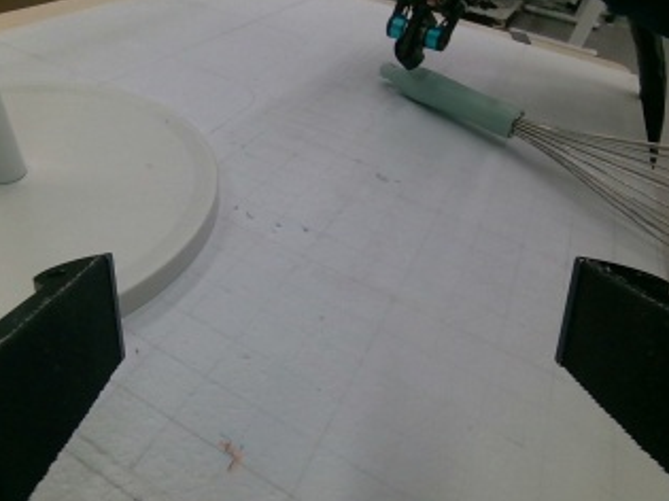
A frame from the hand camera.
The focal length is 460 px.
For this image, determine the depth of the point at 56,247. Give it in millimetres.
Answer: 185 millimeters
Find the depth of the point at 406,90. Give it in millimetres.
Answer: 383 millimeters
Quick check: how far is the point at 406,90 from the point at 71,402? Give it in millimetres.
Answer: 363 millimeters
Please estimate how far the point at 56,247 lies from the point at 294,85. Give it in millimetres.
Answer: 243 millimeters
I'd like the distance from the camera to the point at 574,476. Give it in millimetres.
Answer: 168 millimeters
